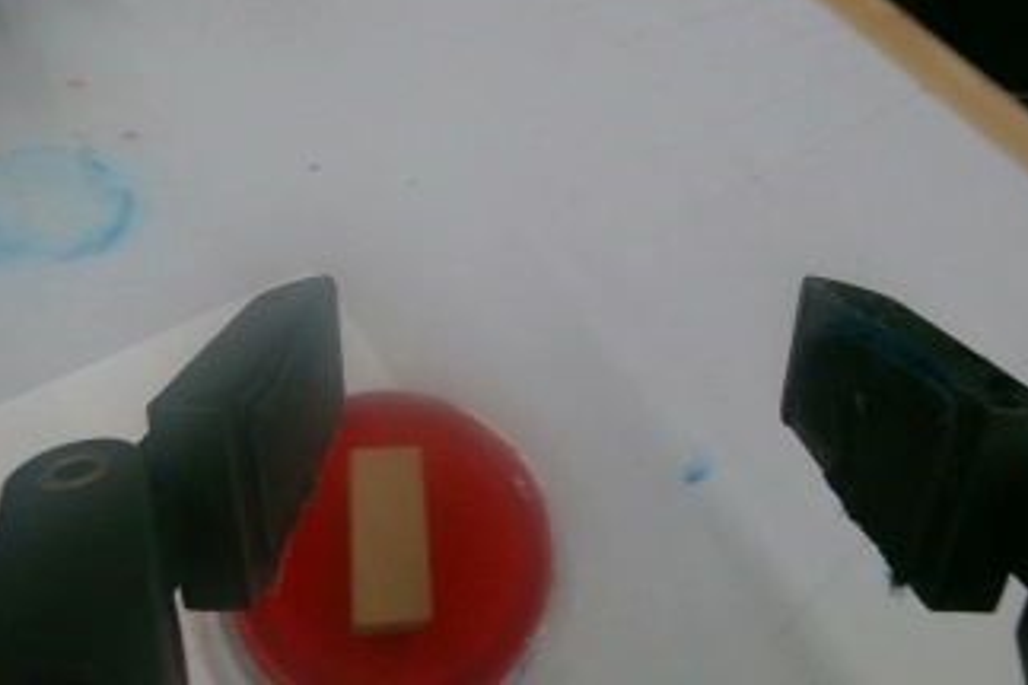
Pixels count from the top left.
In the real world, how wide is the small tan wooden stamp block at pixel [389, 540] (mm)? Somewhere near 15 mm.
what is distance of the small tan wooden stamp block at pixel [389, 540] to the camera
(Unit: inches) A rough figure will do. The camera is 5 in from the small tan wooden stamp block at pixel [389, 540].
